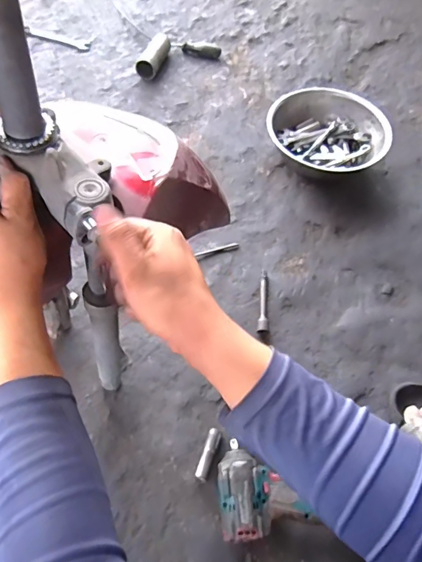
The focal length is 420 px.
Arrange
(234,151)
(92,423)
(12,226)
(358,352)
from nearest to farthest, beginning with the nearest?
(12,226), (92,423), (358,352), (234,151)

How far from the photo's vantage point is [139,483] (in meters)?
0.645

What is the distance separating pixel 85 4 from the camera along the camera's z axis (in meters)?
1.225

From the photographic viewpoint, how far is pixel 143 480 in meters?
0.648

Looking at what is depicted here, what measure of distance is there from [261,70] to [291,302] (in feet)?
2.255

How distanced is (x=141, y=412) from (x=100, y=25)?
1076mm

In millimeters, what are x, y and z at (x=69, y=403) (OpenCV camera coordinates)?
(-115, 100, 337)

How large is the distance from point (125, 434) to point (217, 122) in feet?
2.416

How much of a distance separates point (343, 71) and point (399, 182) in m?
0.409

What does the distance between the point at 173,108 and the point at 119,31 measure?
33.4 cm

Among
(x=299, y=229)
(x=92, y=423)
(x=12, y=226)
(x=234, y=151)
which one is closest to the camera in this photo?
(x=12, y=226)

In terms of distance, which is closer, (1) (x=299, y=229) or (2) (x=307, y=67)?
(1) (x=299, y=229)

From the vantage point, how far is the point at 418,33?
1247mm

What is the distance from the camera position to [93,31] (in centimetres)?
116.4

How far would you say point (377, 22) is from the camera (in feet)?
4.154

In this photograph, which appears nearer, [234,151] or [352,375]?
[352,375]

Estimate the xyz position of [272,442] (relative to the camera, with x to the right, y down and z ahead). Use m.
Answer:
(0.045, 0.118, 0.308)

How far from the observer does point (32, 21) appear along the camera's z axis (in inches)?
45.67

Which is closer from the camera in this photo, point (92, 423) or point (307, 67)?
point (92, 423)

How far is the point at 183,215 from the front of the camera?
1.668ft

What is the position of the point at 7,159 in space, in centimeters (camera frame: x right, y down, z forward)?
(-17.1, -10.2, 34.7)

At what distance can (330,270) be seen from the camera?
86.0 cm

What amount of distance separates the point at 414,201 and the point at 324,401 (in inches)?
30.43
